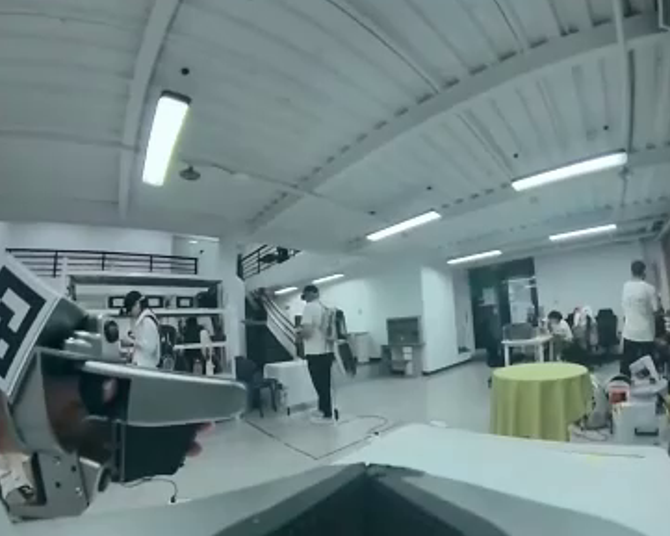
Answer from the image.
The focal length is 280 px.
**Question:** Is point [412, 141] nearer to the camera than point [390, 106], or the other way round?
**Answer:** point [390, 106]

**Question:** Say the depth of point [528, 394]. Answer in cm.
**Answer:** about 121 centimetres

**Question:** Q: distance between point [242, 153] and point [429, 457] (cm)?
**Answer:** about 314 centimetres

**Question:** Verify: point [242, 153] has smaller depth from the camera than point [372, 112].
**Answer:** no

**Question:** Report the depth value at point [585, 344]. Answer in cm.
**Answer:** about 367 centimetres

